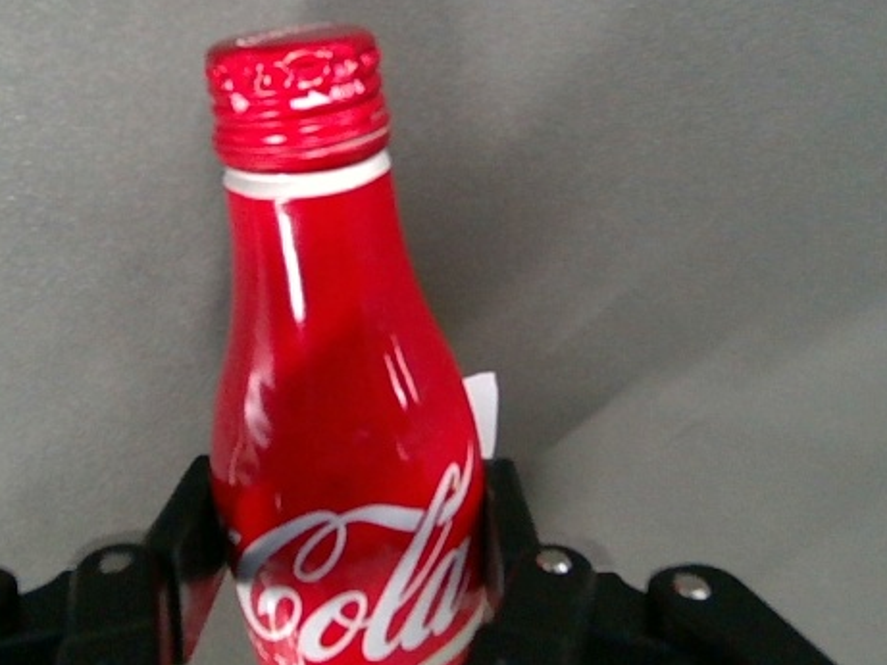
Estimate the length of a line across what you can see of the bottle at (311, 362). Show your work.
Real size ≈ 3.6 cm
Opposite edges: (226, 364), (453, 361)
Size in pixels = sqrt((453 - 226)^2 + (364 - 361)^2) = 227 px
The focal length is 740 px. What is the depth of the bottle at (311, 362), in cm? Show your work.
Distance from the camera = focal length * real size / size in pixels = 740 * 3.6 / 227 = 11.7 cm
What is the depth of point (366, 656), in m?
0.114
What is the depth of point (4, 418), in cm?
15.9
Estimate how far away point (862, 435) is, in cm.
17.8
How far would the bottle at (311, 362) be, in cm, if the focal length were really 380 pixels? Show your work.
Distance from the camera = focal length * real size / size in pixels = 380 * 3.6 / 227 = 6.0 cm
